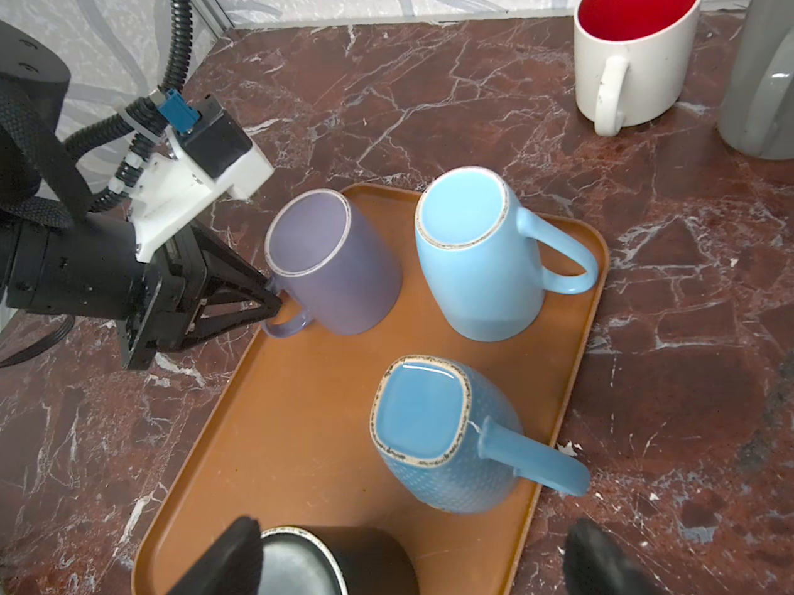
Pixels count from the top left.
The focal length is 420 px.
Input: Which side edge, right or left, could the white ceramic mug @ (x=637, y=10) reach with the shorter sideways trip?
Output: right
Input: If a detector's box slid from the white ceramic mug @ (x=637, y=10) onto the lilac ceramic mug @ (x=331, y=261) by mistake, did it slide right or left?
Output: left
